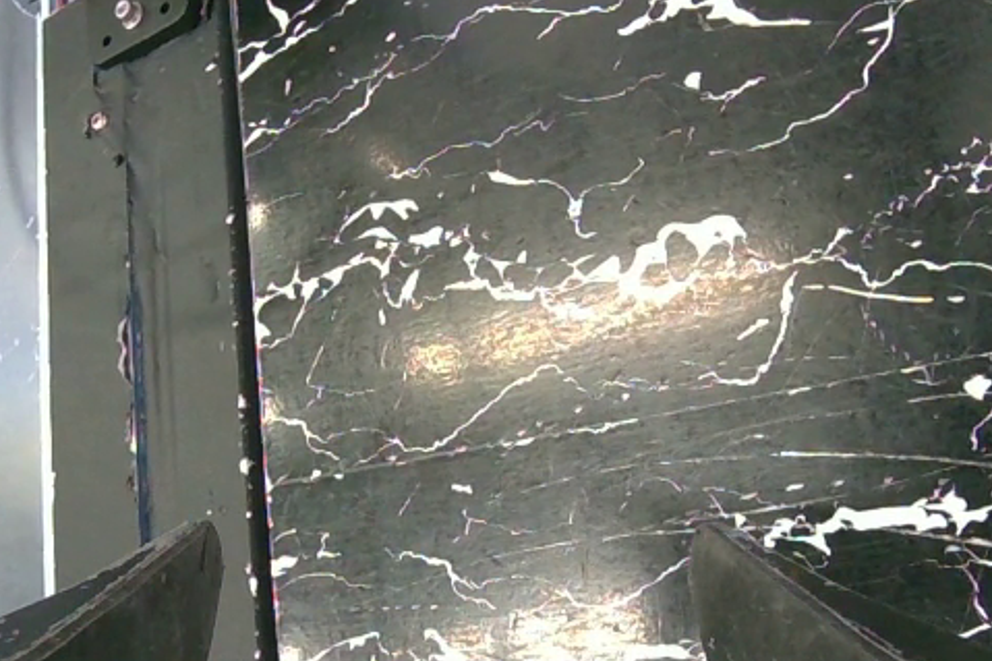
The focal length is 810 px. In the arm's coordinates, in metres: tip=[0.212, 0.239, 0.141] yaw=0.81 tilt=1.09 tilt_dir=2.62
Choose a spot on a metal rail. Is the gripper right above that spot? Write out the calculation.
Metal rail: pixel (143, 347)
Going straight down, the gripper lands at: (628, 552)
Offset right in the picture ≈ -0.224 m
Offset up in the picture ≈ 0.099 m
Picture right, in the arm's axes = (cos(yaw), sin(yaw)) = (cos(0.81), sin(0.81)) = (0.689, 0.724)
Picture up, in the arm's axes = (-sin(yaw), cos(yaw)) = (-0.724, 0.689)
Move = offset right * picture right + offset up * picture up = -0.224 * (0.689, 0.724) + 0.099 * (-0.724, 0.689) = (-0.226, -0.094) m
Goal = tip + move = (0.212, 0.239) + (-0.226, -0.094) = (-0.014, 0.145) m
Length of the move = sqrt((-0.226)^2 + (-0.094)^2) = 0.245 m
Lined up (within 0.02 m)? 0.245 >= 0.02, so no
